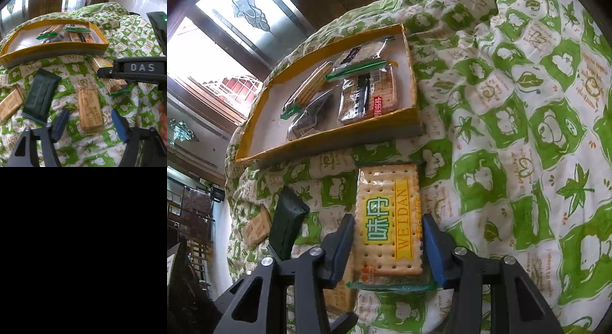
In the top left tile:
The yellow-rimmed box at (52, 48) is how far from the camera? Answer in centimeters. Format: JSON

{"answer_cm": 14.1}

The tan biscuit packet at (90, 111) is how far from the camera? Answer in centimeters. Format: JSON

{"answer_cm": 12.0}

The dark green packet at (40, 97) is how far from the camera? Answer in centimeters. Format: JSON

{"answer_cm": 11.4}

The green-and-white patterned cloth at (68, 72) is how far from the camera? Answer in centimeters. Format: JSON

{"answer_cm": 15.4}

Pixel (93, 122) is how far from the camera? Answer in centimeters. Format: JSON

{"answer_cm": 11.3}

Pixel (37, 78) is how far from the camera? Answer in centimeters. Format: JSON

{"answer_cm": 12.7}

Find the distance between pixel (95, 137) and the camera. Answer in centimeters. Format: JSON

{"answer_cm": 10.2}

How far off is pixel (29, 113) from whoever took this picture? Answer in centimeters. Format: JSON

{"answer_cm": 10.2}

